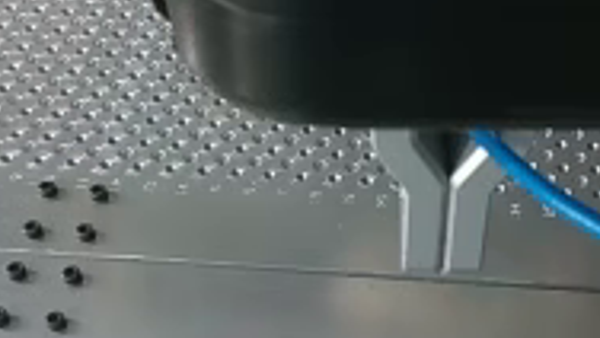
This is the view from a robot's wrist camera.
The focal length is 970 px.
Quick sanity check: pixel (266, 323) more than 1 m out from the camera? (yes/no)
No.

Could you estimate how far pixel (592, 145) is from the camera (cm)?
Around 60.0 cm.

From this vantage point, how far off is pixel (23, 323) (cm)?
Around 52.6 cm.

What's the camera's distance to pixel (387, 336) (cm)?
Around 51.0 cm.

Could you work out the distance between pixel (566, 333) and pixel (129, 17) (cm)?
Around 37.6 cm.

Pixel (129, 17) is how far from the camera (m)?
Around 0.696 m.

